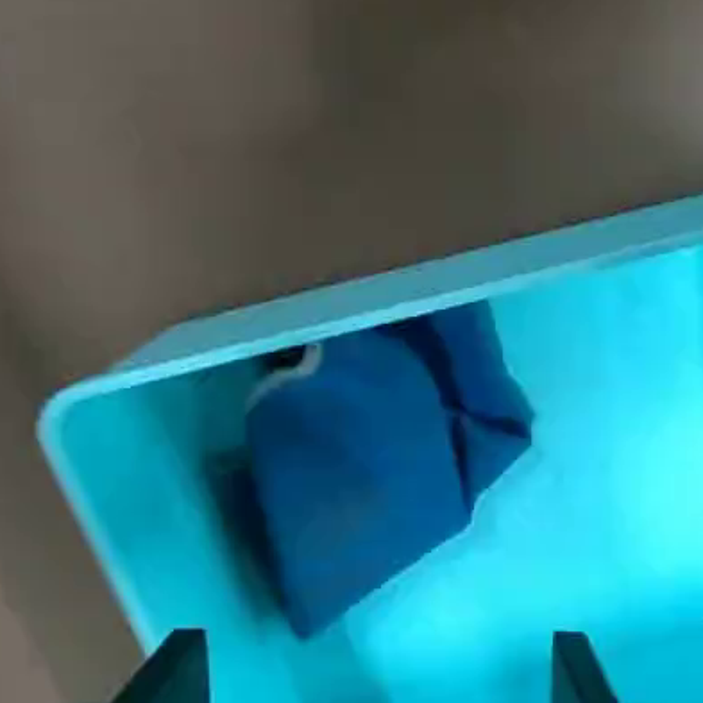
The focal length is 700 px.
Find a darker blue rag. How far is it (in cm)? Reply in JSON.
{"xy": [374, 451], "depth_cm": 27.3}
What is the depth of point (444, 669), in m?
0.358
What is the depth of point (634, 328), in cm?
30.7
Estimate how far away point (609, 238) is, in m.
0.221
